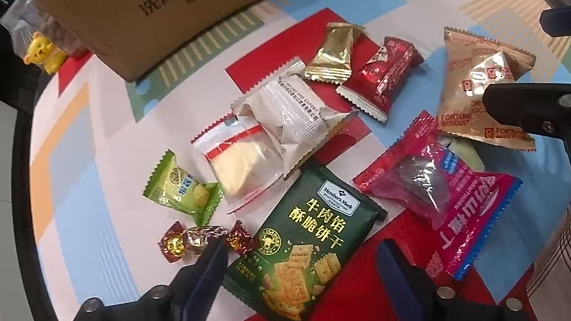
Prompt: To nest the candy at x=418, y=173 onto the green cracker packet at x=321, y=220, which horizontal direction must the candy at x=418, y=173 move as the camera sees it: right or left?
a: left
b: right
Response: a

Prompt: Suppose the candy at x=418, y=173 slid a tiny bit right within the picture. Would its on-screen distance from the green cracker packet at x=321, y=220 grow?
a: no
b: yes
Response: b

